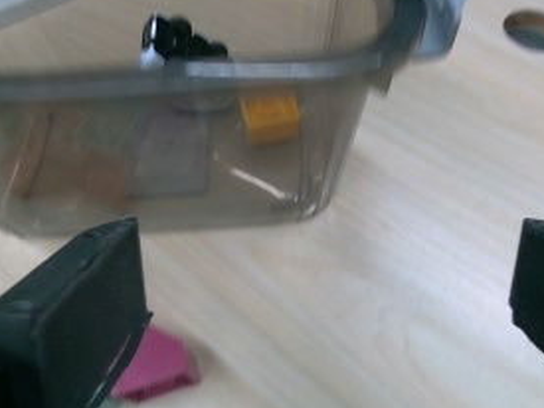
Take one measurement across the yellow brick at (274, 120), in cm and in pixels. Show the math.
Real size ~ 2.1 cm
Edge pixels: (244, 120), (299, 120)
Apparent size = 299 - 244 = 55 px
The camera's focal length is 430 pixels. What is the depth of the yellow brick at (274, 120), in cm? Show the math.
Distance = focal length * real size / apparent size = 430 * 2.1 / 55 = 16.4 cm
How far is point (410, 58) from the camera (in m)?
0.135
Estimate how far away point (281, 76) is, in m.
0.125
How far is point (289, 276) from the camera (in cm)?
23.1
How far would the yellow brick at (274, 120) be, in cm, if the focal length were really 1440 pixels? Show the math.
Distance = focal length * real size / apparent size = 1440 * 2.1 / 55 = 55.0 cm
